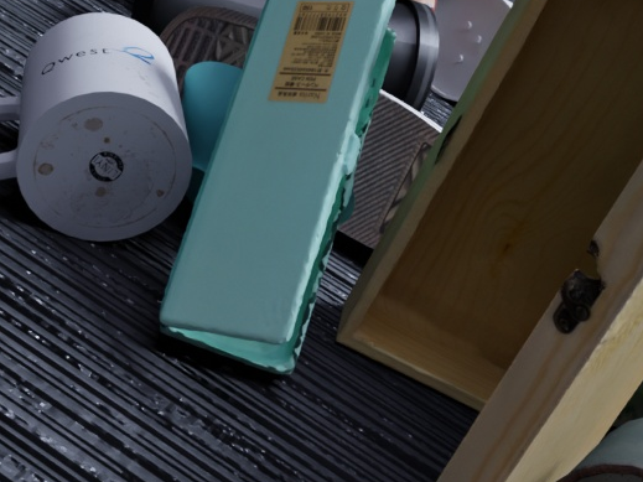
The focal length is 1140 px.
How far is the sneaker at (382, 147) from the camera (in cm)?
72.7
